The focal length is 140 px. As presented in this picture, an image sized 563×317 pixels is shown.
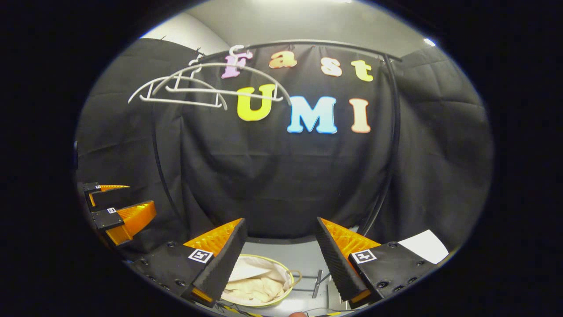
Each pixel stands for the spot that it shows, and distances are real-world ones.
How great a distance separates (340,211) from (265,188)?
2.089 feet

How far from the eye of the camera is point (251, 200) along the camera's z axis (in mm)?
945

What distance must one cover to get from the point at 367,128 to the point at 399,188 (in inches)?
21.14

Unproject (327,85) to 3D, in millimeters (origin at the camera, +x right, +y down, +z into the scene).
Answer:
(322, -628, 847)

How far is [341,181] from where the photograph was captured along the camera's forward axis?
952mm

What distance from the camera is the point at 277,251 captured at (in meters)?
0.917

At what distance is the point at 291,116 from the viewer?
868 millimetres

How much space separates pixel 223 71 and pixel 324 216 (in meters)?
1.585

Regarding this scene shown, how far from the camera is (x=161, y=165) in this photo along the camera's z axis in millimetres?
716

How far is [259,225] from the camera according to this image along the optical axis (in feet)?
3.193

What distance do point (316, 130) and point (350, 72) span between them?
0.659 m

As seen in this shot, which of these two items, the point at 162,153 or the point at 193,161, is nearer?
the point at 162,153

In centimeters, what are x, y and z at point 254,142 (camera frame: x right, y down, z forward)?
(-18.1, -13.9, 89.9)

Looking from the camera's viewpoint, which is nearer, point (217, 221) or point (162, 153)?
point (162, 153)

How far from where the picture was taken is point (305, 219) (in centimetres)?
98.4

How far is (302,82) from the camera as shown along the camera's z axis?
0.856 meters
